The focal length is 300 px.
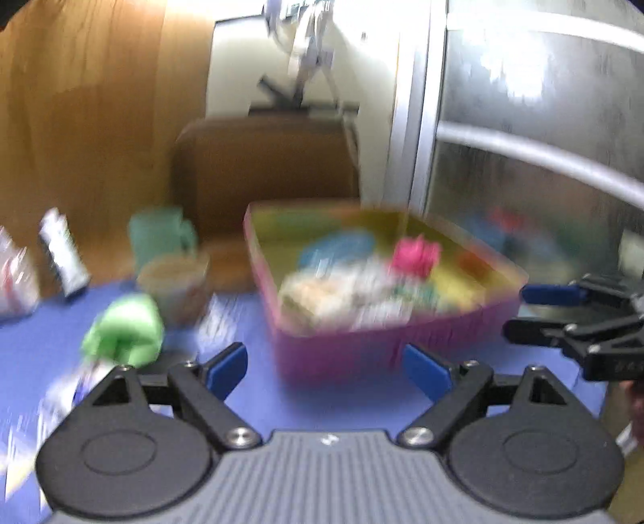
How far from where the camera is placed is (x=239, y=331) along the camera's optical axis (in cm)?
30.0

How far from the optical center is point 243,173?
458mm

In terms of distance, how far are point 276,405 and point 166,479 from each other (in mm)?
195

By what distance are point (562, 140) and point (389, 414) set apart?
1.651ft

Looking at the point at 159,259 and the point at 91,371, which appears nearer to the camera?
the point at 91,371

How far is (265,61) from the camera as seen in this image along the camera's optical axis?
40.9 cm

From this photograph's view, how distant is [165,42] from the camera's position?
30.2 cm

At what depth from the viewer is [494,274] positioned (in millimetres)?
359

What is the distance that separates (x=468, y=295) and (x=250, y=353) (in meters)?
0.314

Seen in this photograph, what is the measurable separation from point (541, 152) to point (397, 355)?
1.464ft

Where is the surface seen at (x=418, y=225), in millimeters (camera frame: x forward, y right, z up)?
(521, 162, 91)

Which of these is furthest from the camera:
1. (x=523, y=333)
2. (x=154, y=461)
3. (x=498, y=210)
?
(x=498, y=210)

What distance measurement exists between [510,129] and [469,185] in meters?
0.152

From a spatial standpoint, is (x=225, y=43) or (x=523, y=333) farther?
(x=225, y=43)

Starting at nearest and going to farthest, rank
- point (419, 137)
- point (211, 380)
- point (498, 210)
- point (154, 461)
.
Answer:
point (154, 461) → point (211, 380) → point (498, 210) → point (419, 137)

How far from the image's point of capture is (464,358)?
0.289 m

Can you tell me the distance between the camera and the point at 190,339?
0.920 feet

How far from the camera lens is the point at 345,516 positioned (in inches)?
1.46

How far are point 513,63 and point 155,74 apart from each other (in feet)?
2.031

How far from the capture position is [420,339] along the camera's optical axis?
252mm

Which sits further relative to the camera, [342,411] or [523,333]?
[342,411]

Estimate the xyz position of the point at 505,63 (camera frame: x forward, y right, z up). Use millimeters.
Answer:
(387, 335, 406)

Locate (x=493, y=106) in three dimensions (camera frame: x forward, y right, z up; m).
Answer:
(0.447, 0.317, 0.328)
